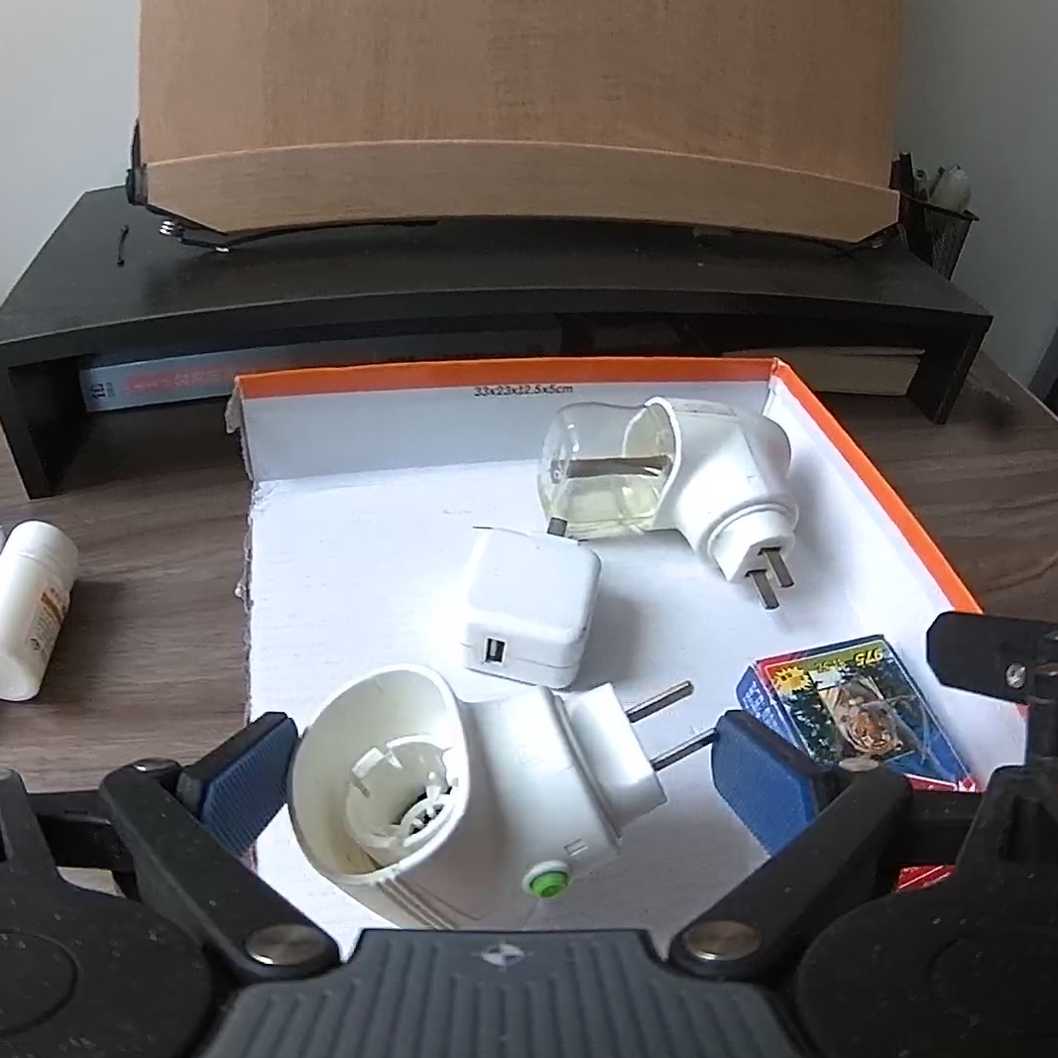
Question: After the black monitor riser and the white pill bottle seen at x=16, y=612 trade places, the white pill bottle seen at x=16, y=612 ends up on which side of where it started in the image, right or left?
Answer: Right.

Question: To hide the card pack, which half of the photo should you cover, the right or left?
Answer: Right.

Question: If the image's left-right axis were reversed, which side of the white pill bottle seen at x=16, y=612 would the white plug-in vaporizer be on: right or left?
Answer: Left.

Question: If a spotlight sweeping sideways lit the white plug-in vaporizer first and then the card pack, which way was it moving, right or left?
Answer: Right.

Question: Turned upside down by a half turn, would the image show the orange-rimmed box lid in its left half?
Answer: Yes.

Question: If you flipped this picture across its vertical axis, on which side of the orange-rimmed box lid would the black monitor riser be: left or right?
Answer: Right.

